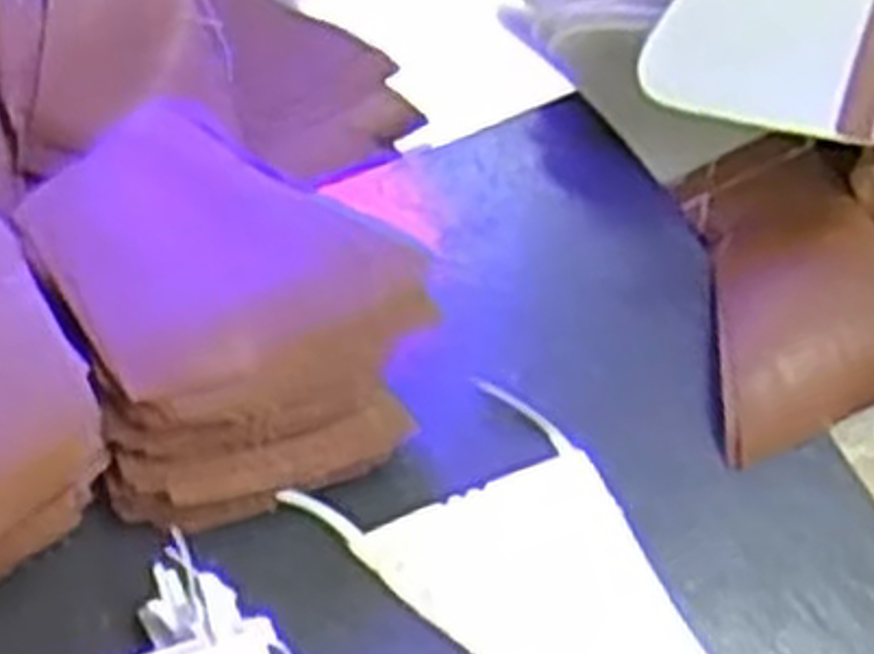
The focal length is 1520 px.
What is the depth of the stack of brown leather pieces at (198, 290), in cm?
38.5
